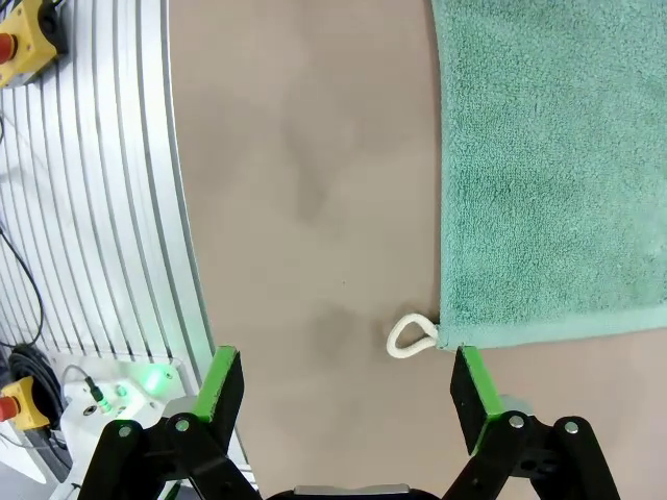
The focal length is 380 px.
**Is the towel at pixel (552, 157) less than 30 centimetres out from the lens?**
Yes

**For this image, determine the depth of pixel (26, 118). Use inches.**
Approximately 12.8 inches

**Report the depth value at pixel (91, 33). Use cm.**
Approximately 29.0 centimetres

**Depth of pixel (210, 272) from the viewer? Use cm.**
Approximately 20.7 centimetres

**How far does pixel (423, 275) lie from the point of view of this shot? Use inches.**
Approximately 7.8 inches

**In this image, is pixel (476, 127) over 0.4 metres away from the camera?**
No

